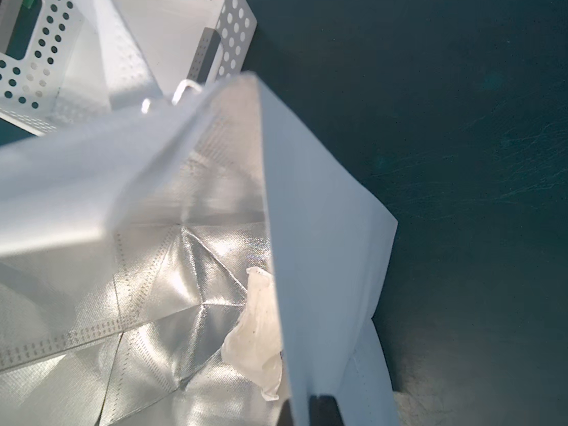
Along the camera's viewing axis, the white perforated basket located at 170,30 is 44.4 cm out.
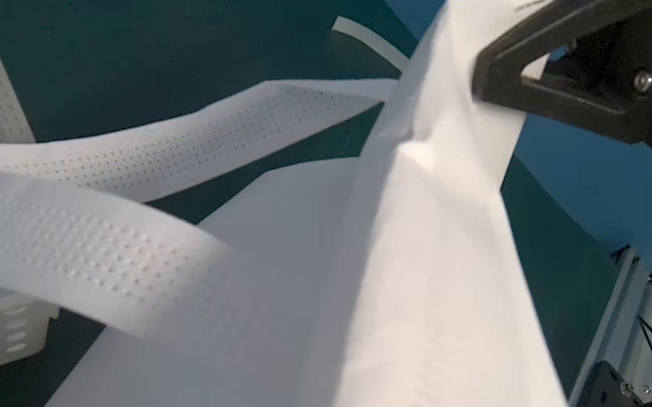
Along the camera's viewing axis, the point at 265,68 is 45.4 cm out.
